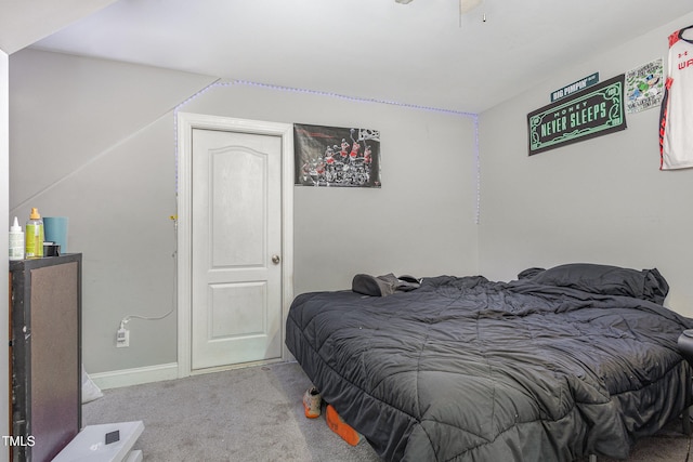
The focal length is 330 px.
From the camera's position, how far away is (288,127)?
2961 millimetres

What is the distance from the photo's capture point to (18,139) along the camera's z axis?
2.22m

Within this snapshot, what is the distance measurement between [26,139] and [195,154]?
1.04 meters

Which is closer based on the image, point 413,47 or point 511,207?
point 413,47

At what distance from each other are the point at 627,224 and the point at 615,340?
119 centimetres

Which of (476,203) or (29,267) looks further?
(476,203)

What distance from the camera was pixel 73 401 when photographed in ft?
5.22

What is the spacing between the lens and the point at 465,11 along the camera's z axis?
72.6 inches

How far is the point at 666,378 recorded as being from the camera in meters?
1.47

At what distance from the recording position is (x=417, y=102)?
3334 millimetres

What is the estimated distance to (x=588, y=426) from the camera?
3.76 feet

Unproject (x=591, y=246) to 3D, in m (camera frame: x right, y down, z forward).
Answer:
(1.86, 0.12, 2.52)

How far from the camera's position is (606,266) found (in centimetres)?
228

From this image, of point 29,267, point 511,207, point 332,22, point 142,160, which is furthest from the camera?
point 511,207

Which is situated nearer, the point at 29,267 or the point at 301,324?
the point at 29,267

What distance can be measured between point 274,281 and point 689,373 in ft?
8.72

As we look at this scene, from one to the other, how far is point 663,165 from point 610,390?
5.40ft

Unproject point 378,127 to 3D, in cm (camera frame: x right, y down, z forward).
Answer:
(32, -103, 328)

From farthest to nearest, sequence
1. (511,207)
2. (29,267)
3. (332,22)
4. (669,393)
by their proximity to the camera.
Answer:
1. (511,207)
2. (332,22)
3. (669,393)
4. (29,267)

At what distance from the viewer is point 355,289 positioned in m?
2.77

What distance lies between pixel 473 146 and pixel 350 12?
2219 mm

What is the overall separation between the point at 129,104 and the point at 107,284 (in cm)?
135

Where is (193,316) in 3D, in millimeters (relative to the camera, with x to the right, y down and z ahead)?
(-1252, 699, 2713)
